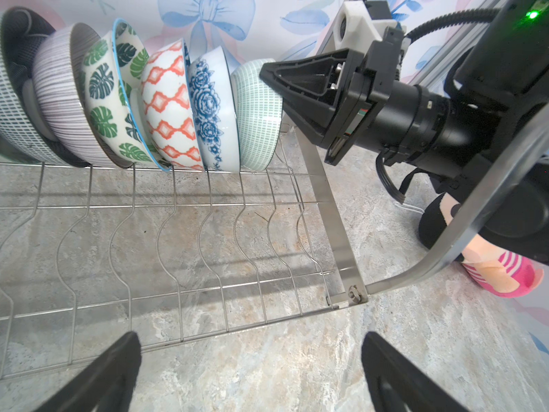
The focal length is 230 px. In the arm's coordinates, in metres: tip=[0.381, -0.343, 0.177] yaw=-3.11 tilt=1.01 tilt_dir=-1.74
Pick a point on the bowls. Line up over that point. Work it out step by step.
Bowls: pixel (168, 106)
Spot straight below the gripper: (202, 349)
Offset right in the image: about -0.059 m
Offset up in the image: about 0.163 m
Image right, in the arm's axes = (cos(yaw), sin(yaw)) = (cos(-3.11), sin(-3.11)) = (-1.000, -0.032)
Image up, in the arm's axes = (-sin(yaw), cos(yaw)) = (0.032, -1.000)
Move = offset right * image right + offset up * image up = -0.059 * (-1.000, -0.032) + 0.163 * (0.032, -1.000) = (0.064, -0.161) m
Target = tip + move = (0.381, -0.343) + (0.064, -0.161) = (0.445, -0.504) m
Length of the move = sqrt(0.064^2 + (-0.161)^2) = 0.173 m
Already lined up (within 0.02 m)? 0.173 >= 0.02, so no
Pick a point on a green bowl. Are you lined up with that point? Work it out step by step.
Green bowl: pixel (257, 117)
Spot straight below the gripper: (202, 349)
Offset right in the image: about 0.019 m
Offset up in the image: about 0.176 m
Image right, in the arm's axes = (cos(yaw), sin(yaw)) = (cos(-3.11), sin(-3.11)) = (-1.000, -0.032)
Image up, in the arm's axes = (-sin(yaw), cos(yaw)) = (0.032, -1.000)
Move = offset right * image right + offset up * image up = 0.019 * (-1.000, -0.032) + 0.176 * (0.032, -1.000) = (-0.013, -0.177) m
Target = tip + move = (0.381, -0.343) + (-0.013, -0.177) = (0.368, -0.520) m
Length of the move = sqrt((-0.013)^2 + (-0.177)^2) = 0.177 m
Lined up (within 0.02 m)? 0.177 >= 0.02, so no
